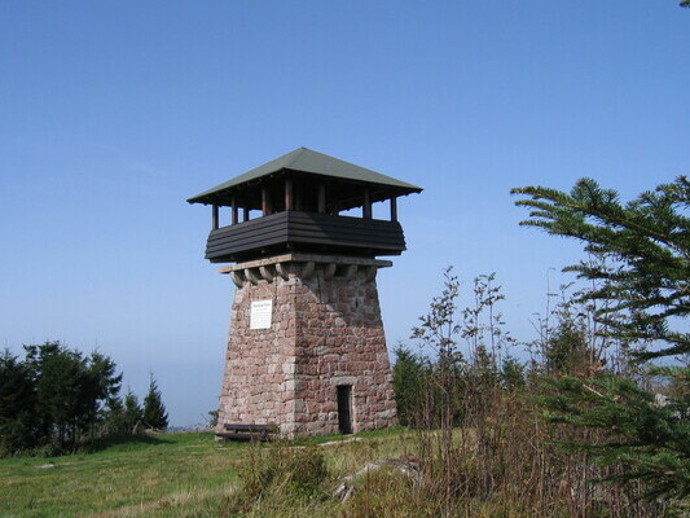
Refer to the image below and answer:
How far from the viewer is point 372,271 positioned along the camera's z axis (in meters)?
17.7

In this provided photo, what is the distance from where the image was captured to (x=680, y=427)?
126 inches

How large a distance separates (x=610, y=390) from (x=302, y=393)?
12892mm

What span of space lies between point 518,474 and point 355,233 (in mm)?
11492

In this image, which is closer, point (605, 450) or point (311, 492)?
point (605, 450)

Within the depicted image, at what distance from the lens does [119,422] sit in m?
21.9

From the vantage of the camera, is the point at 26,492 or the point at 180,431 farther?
the point at 180,431

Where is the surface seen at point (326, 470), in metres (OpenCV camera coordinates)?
(-0.20, 2.31, 7.55)

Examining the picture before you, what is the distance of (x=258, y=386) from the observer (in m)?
16.9

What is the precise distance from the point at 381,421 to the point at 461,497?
1211 centimetres

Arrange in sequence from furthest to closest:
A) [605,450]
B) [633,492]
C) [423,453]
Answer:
1. [423,453]
2. [633,492]
3. [605,450]

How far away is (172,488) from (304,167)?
8.95 metres

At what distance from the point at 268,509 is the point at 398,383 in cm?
1272

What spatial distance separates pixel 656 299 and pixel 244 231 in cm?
1403

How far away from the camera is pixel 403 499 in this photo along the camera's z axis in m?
5.40

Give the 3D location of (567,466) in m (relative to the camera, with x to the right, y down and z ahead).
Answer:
(1.68, 1.56, 5.21)

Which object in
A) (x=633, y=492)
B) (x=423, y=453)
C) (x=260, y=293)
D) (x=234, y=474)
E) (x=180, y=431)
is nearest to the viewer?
(x=633, y=492)

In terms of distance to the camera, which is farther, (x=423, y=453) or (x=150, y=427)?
(x=150, y=427)

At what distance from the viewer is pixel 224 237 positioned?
17.5 metres

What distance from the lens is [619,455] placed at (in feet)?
10.5

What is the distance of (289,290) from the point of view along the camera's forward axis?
53.9 feet

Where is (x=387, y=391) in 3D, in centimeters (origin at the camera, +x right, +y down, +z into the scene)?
(108, 336, 1751)

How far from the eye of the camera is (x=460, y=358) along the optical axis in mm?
6202
